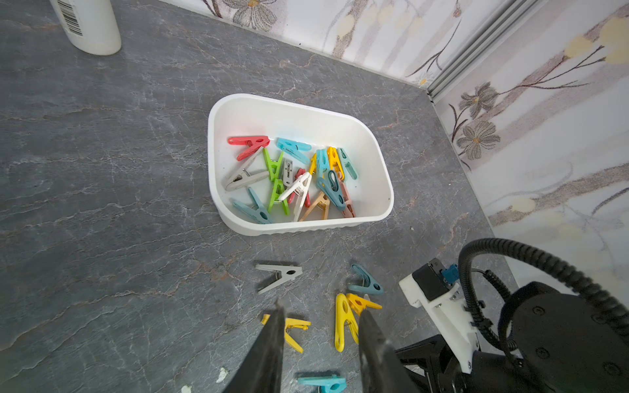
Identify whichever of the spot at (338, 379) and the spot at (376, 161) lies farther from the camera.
The spot at (376, 161)
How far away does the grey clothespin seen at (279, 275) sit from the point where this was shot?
263 mm
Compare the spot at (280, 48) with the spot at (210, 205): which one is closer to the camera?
The spot at (210, 205)
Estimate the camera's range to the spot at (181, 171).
262 mm
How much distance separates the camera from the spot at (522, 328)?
150 mm
